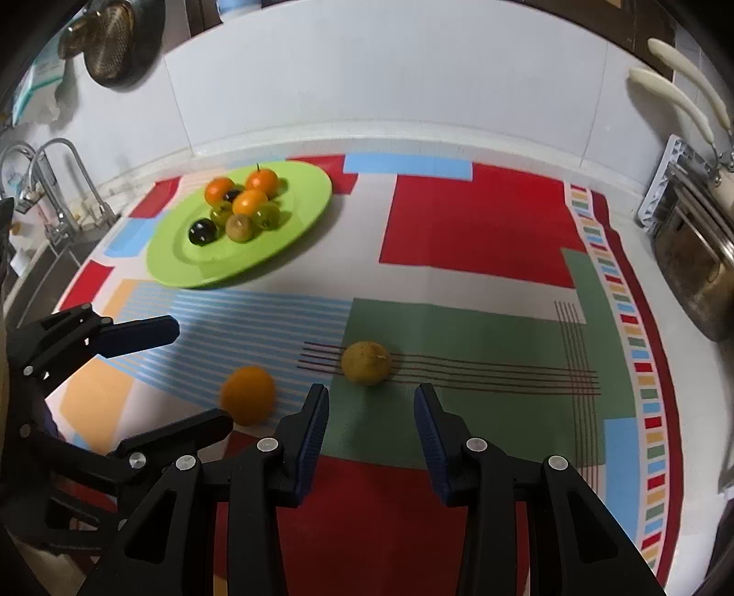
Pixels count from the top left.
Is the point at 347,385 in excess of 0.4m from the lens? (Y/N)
N
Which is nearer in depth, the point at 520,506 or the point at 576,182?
The point at 520,506 is in front.
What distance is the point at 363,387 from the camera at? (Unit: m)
Roughly 0.163m.
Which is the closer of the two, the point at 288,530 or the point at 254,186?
The point at 288,530 is closer.
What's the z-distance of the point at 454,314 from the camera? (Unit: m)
0.190m or so.
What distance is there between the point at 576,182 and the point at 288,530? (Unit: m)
Straight line: 0.452m.
